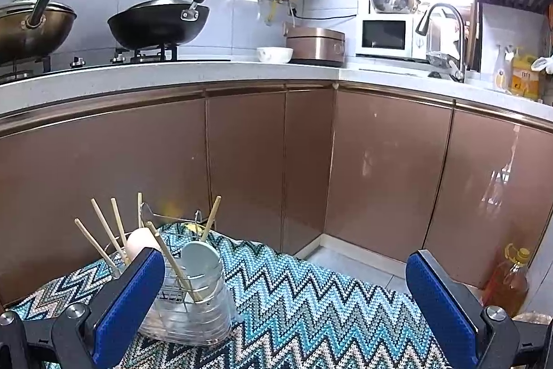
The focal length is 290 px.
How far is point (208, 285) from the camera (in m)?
0.286
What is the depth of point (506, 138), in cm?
70.6
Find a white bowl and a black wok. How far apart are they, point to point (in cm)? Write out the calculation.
White bowl: at (267, 54), depth ≈ 128.4 cm
Black wok: at (156, 22), depth ≈ 63.2 cm
Gap in the image plane ≈ 30.0 cm
Depth gap = 128.4 - 63.2 = 65.2 cm
Total distance = sqrt(gap in the image plane^2 + depth gap^2) = sqrt(30.0^2 + 65.2^2) = 71.8 cm
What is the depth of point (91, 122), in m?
0.410
